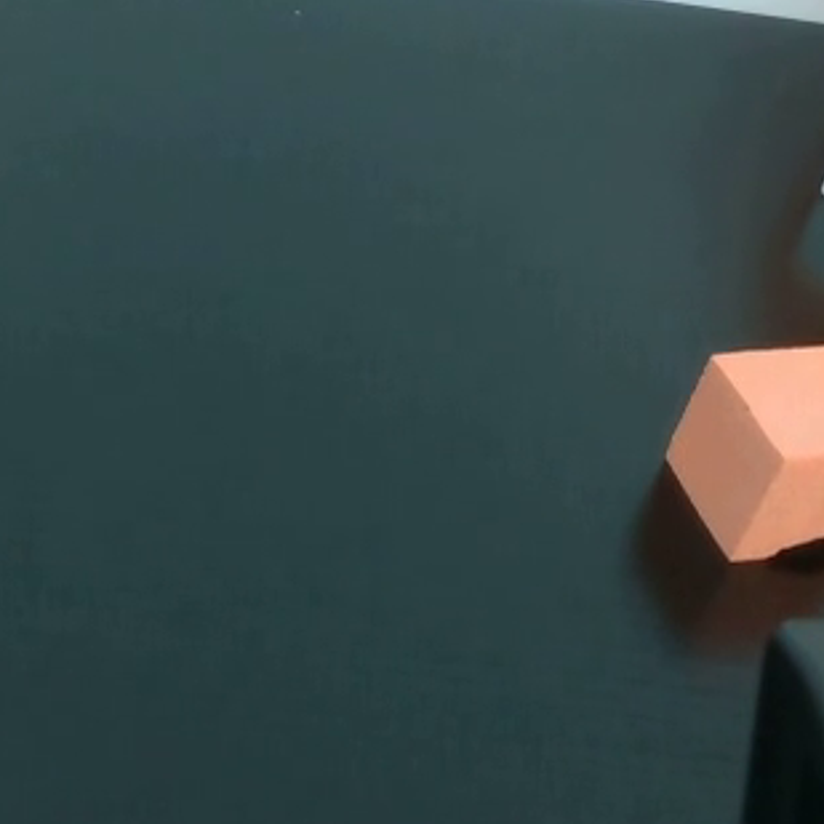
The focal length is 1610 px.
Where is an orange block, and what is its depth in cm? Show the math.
Location: (788, 454)
Opposite edges: (776, 351), (804, 541)
Size in pixels = sqrt((804 - 776)^2 + (541 - 351)^2) = 192 px
Physical size: about 4.8 cm
Depth = focal length * physical size / size in pixels = 1610 * 4.8 / 192 = 40.2 cm
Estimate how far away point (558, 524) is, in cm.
40.8
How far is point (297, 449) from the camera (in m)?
0.412
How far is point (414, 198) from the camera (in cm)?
51.1
